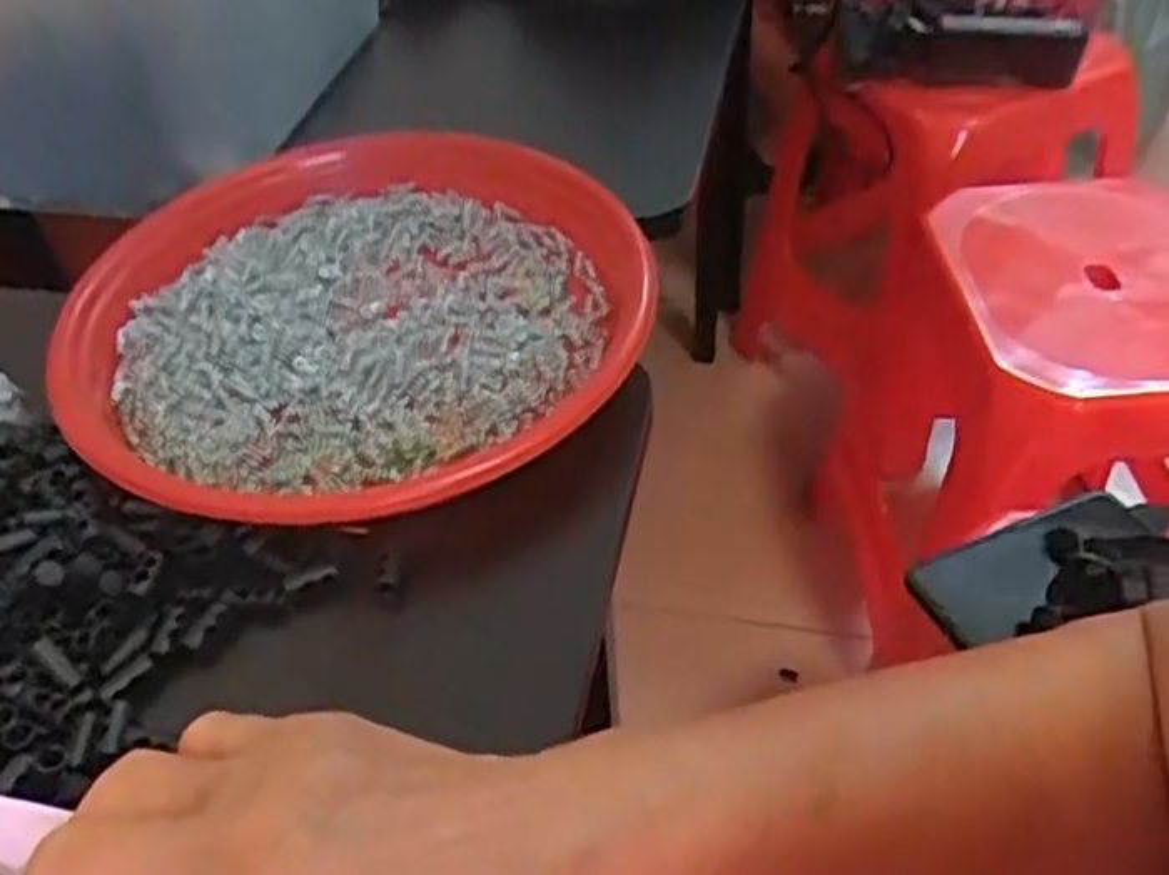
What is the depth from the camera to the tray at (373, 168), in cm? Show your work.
Opposite edges: (48, 401), (652, 250)
Physical span across the view ≈ 26.4 cm
Span in pixels = sqrt((652 - 48)^2 + (401 - 250)^2) = 623 px
Focal length ≈ 1050 px
Depth = focal length * physical span / span in pixels = 1050 * 26.4 / 623 = 44.5 cm
